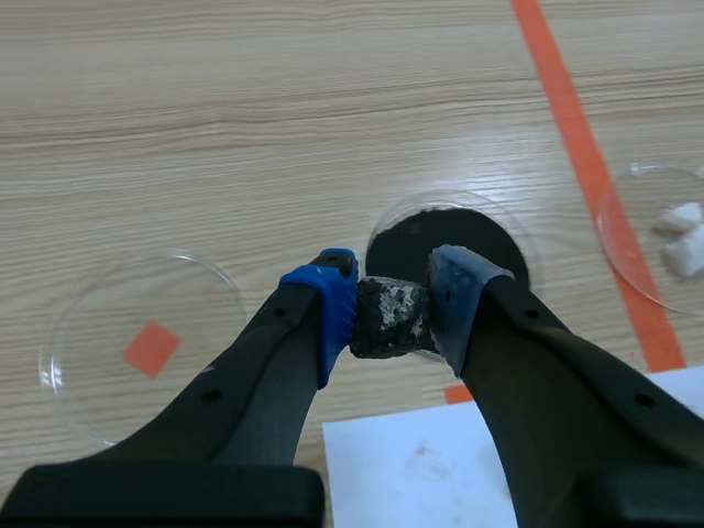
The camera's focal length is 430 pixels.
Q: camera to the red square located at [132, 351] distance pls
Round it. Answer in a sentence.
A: The camera is separated from the red square located at [132, 351] by 20 centimeters.
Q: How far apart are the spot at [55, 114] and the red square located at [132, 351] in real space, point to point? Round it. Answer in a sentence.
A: The 3D distance between the spot at [55, 114] and the red square located at [132, 351] comes to 16 centimeters.
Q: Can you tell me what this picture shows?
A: A gripper with blue-tipped fingers holds a dark, white-smudged block over a table with clear round dishes, orange tape and a white sheet.
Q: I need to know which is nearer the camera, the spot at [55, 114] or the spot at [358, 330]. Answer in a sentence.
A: Of the spot at [55, 114] and the spot at [358, 330], the camera is closer to the spot at [358, 330].
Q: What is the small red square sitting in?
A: A clear round dish
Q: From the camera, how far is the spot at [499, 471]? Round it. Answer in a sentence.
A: The spot at [499, 471] is at a depth of 19 centimeters.
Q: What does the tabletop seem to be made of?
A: Wood or a wood-look laminate
